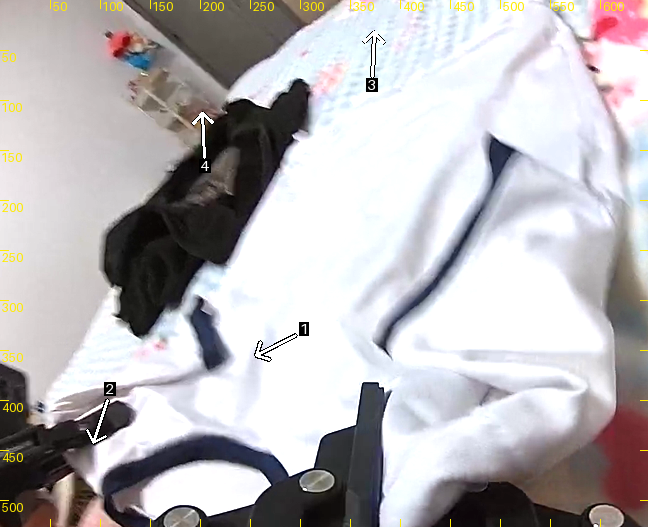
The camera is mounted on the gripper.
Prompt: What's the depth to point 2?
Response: Approx. 0.271 m.

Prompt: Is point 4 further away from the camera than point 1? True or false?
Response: True.

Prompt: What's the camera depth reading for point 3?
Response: Approx. 0.796 m.

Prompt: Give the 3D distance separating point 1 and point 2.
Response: Approx. 0.145 m.

